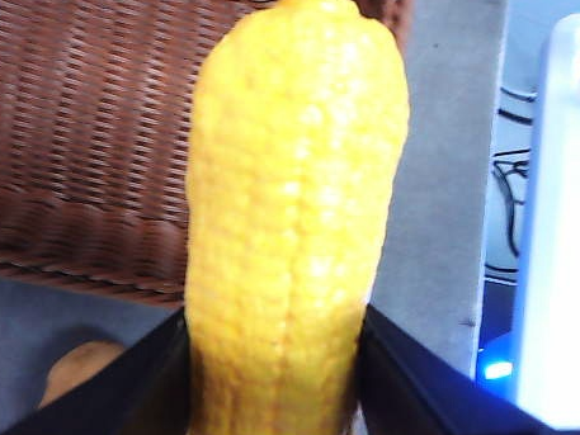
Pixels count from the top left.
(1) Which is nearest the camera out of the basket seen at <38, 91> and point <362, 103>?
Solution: point <362, 103>
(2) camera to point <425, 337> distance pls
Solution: 38.1 cm
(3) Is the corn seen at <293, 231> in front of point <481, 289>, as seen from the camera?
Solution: yes
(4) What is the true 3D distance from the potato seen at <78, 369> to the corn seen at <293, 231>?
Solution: 27.5 cm
